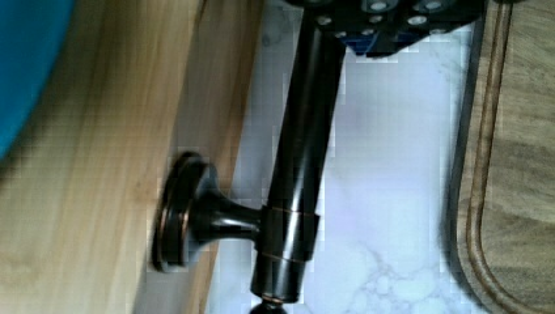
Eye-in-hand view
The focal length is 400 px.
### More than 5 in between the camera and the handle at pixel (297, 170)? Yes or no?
Yes.

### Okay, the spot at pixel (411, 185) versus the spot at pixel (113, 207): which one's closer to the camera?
The spot at pixel (113, 207).

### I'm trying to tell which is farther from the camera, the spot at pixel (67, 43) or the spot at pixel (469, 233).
The spot at pixel (469, 233).

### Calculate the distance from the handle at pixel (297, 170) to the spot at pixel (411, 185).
About 4.7 in.

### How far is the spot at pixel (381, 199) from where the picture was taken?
About 9.9 in.

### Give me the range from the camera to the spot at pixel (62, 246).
About 5.0 in.

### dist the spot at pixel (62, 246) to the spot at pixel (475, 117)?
About 8.7 in.

